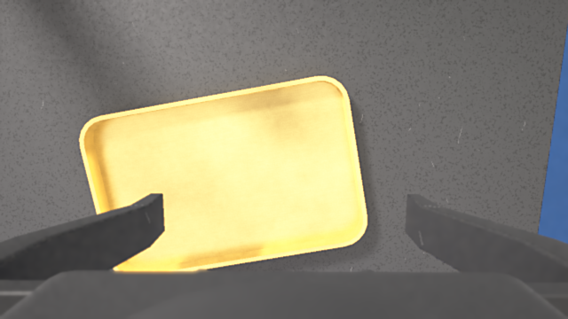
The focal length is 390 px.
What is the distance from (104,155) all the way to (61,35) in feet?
0.433

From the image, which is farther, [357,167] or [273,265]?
[273,265]

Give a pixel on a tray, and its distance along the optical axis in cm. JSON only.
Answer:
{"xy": [234, 174], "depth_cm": 42.5}

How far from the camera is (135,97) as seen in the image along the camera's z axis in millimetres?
418

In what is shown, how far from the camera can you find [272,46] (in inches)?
16.06

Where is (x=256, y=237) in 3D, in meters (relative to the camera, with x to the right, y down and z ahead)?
(-0.031, 0.087, 0.435)

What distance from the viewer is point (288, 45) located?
16.04 inches

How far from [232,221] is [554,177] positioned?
97.9 cm

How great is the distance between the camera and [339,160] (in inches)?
16.56

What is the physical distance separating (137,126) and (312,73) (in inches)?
7.65

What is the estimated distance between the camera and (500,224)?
123mm

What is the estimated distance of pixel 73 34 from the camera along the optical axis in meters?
0.410

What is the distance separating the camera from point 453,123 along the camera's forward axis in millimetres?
415

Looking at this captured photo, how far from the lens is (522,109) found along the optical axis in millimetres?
412

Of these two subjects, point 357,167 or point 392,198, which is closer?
point 357,167

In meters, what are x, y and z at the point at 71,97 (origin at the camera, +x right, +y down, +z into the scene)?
(-0.226, -0.066, 0.420)

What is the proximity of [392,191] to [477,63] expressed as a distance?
15.8cm
